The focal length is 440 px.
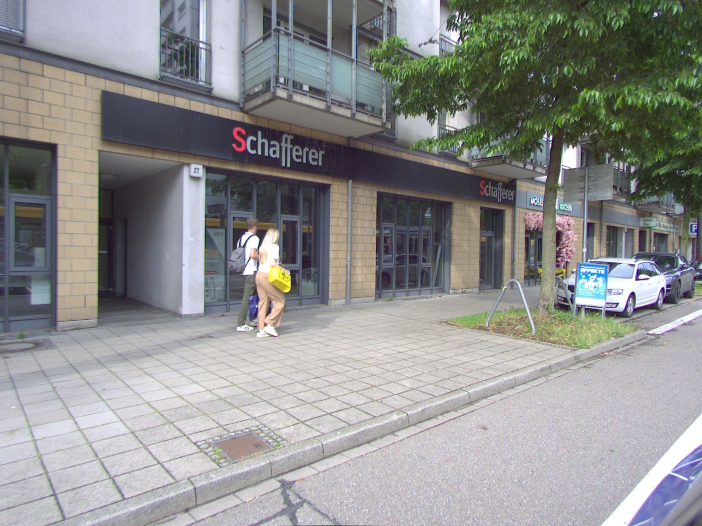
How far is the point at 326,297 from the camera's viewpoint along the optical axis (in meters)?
11.2

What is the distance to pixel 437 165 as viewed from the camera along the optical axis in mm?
13547

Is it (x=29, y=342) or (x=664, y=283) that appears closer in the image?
(x=29, y=342)

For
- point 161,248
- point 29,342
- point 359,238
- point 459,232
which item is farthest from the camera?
point 459,232

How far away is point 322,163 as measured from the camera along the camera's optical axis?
10.5 meters

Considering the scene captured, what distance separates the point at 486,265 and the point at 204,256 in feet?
42.1

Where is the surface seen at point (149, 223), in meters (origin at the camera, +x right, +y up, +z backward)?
(-4.67, 0.87, -9.90)

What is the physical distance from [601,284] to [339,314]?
18.7 ft

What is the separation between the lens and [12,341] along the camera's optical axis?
6.08m

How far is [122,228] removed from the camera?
1215 centimetres

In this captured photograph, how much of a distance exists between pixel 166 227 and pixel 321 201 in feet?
12.7

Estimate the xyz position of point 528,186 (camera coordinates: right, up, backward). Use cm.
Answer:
(722, 300, -1799)

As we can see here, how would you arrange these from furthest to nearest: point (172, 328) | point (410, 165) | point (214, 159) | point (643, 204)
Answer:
1. point (643, 204)
2. point (410, 165)
3. point (214, 159)
4. point (172, 328)

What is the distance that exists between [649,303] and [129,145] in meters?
13.7

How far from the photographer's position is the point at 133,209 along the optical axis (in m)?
10.8

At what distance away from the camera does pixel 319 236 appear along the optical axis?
1115 cm

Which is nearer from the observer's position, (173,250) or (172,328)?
(172,328)

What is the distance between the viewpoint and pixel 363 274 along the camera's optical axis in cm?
1175

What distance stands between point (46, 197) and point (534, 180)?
17126 millimetres

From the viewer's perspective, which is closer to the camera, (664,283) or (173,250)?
(173,250)

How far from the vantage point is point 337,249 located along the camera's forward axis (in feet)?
36.1

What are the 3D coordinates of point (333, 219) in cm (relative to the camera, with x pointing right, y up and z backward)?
(-46, 104, -1096)

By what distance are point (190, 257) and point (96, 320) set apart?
1981 millimetres
